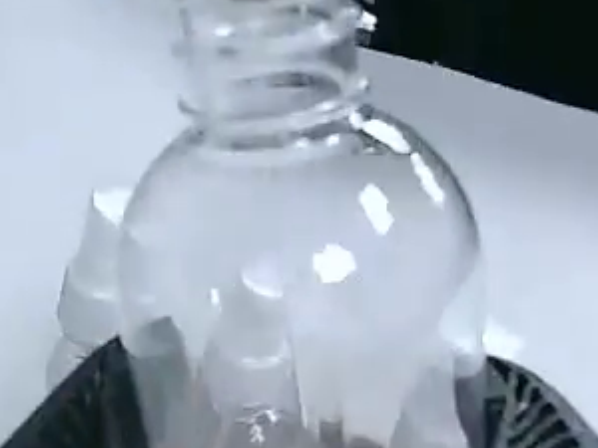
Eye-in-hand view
[request] What is the depth value of pixel (393, 72)?
A. 19 inches
B. 32 inches
[reply] A
[request] how far apart pixel (393, 72) and pixel (12, 170)
A. 15 inches
B. 8 inches
[reply] B
[request] In terms of depth, which comes first from the camera: pixel (531, 357) or pixel (511, 12)?
A. pixel (511, 12)
B. pixel (531, 357)
[reply] B
